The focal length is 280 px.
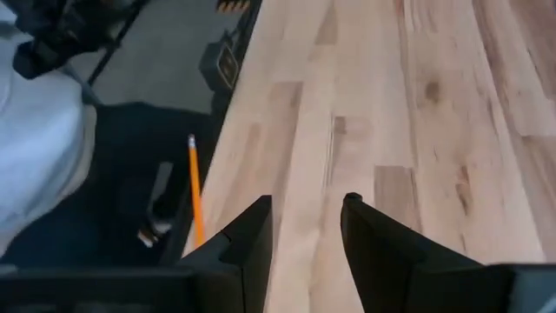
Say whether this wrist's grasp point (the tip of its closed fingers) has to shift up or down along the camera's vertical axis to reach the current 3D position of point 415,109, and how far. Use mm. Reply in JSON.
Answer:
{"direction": "up", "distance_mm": 74}

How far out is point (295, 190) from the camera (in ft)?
0.957

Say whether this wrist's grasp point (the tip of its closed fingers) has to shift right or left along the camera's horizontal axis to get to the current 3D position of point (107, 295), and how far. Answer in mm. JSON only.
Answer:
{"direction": "left", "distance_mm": 33}

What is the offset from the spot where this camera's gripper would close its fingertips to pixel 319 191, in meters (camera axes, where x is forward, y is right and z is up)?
(0.177, 0.025, -0.015)

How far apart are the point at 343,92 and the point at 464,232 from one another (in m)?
0.196

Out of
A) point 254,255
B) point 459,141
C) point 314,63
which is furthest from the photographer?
point 314,63

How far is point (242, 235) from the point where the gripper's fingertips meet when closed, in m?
0.043

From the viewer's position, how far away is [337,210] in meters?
0.273

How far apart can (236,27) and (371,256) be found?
1.443ft

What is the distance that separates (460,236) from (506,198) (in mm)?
57

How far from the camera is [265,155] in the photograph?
321mm

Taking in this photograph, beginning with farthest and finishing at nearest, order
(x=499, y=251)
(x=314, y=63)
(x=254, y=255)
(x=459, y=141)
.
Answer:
(x=314, y=63) > (x=459, y=141) > (x=499, y=251) > (x=254, y=255)

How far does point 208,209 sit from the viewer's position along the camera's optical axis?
0.983 feet

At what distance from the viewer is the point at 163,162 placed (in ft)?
1.128

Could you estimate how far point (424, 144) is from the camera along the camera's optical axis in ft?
0.954

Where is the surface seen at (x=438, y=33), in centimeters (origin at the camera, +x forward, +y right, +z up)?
(36.5, 20.1, 16.3)

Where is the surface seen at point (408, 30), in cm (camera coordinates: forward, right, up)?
(37.7, 16.8, 17.2)

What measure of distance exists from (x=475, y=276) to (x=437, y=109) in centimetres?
31.1

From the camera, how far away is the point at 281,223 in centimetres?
27.7

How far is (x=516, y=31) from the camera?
343 millimetres

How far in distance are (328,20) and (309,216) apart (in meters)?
0.301

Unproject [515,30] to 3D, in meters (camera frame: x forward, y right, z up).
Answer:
(0.344, 0.284, 0.157)

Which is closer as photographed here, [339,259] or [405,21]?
[339,259]

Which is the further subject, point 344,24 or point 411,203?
point 344,24

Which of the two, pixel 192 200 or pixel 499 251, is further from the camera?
pixel 192 200

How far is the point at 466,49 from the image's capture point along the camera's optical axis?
0.343 metres
